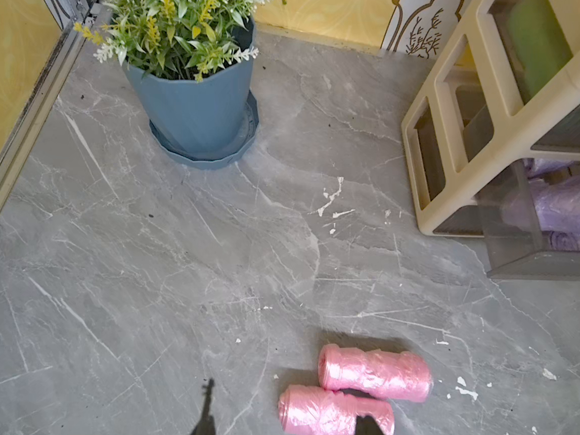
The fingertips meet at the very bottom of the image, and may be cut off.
**Question:** wrist camera vertical offset from the gripper's centerline to the potted plant
[a] 105 mm up [b] 105 mm down
**Answer:** a

**Question:** how far ahead of the gripper tips is the pink roll at (317,412) along its axis
[a] 36 mm [b] 71 mm [c] 272 mm [d] 139 mm
**Answer:** d

**Question:** Where is the potted plant left-right relative to the gripper fingers, and how far?
[a] 85 mm right [b] 85 mm left
**Answer:** b

**Question:** how far is the pink roll at (317,412) off the gripper centerline, left or right?
[a] 31 mm left [b] 31 mm right
**Answer:** b

**Question:** tcp to the potted plant along the approach axis, how far
[a] 97 mm [b] 252 mm [c] 405 mm [d] 156 mm
**Answer:** b

